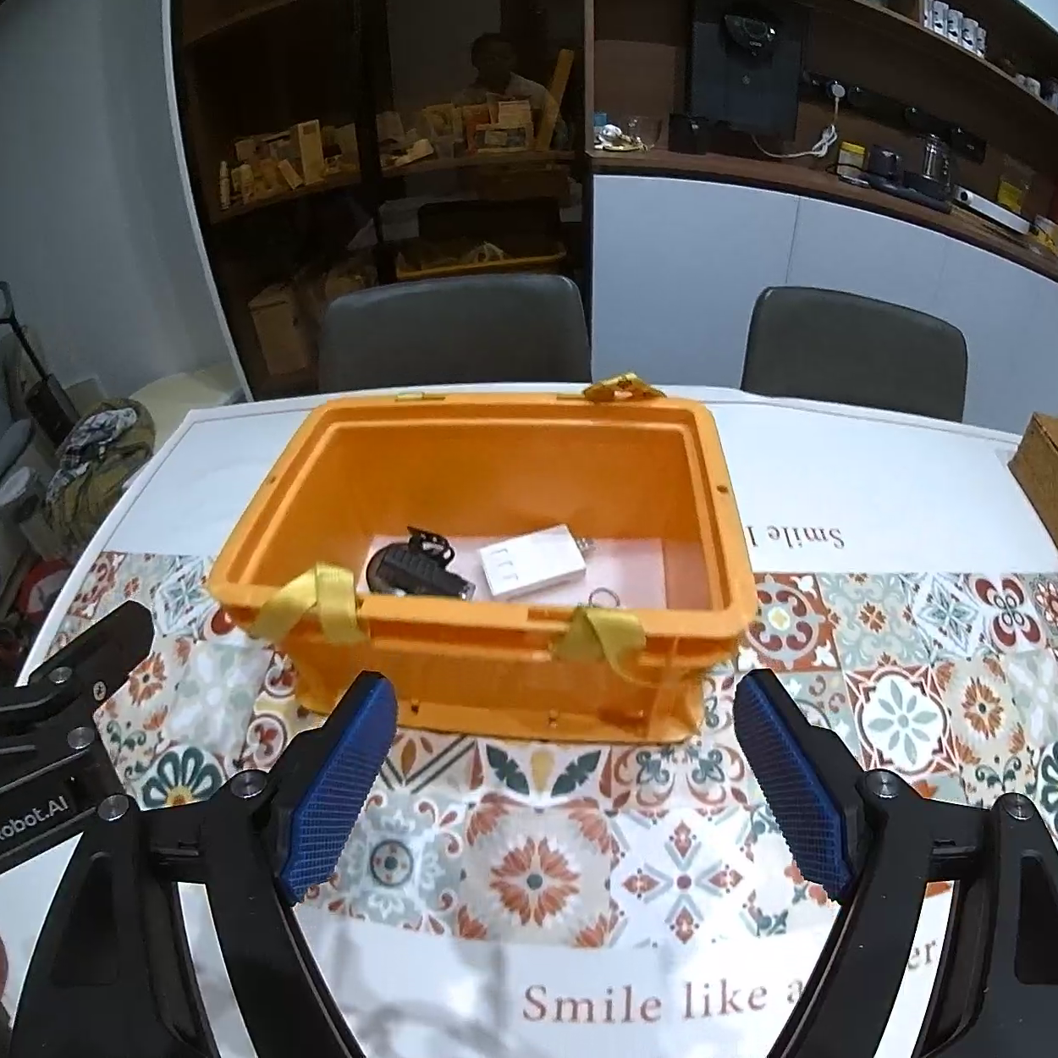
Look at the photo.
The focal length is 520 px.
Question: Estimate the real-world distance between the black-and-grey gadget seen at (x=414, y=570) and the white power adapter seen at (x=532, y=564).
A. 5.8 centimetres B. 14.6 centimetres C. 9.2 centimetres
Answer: C. 9.2 centimetres

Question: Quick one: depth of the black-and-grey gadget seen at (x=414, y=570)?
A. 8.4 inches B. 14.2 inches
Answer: B. 14.2 inches

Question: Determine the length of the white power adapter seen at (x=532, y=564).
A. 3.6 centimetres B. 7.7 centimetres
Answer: B. 7.7 centimetres

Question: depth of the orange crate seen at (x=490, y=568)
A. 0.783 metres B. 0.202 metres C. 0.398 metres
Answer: C. 0.398 metres

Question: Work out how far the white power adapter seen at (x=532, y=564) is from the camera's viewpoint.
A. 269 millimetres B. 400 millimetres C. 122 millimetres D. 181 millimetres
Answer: B. 400 millimetres

